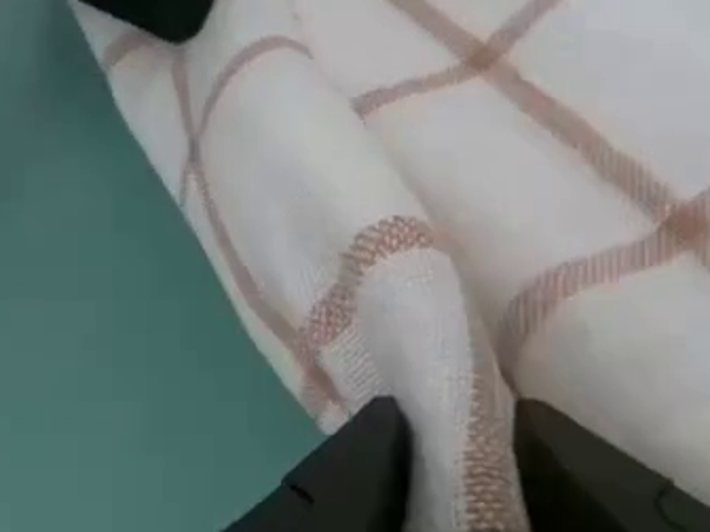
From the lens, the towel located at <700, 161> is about 12.9 centimetres away.
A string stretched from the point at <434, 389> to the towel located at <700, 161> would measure 7.5 centimetres.
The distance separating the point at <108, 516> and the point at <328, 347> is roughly 11.1 centimetres.
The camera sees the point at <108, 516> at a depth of 19.0 centimetres.
